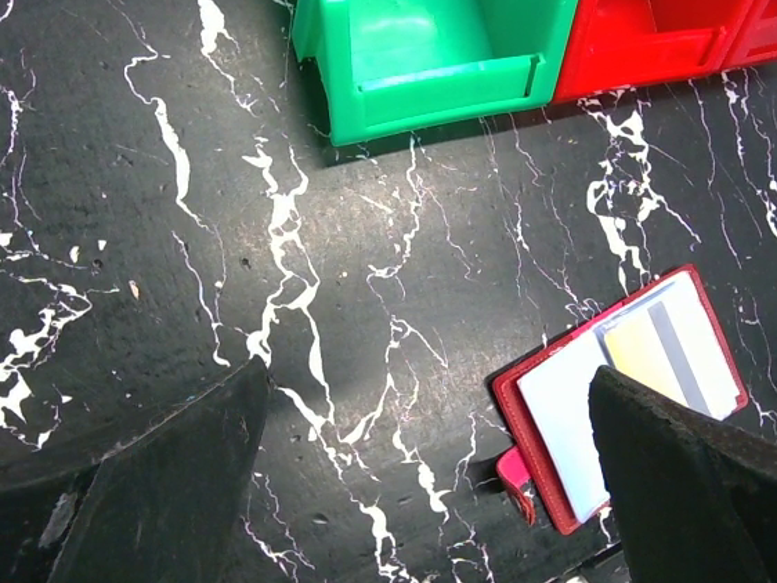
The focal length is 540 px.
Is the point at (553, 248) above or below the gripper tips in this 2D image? Above.
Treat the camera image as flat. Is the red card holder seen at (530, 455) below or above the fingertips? Below.
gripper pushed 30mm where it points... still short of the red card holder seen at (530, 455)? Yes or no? Yes.
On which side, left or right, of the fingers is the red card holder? Right.
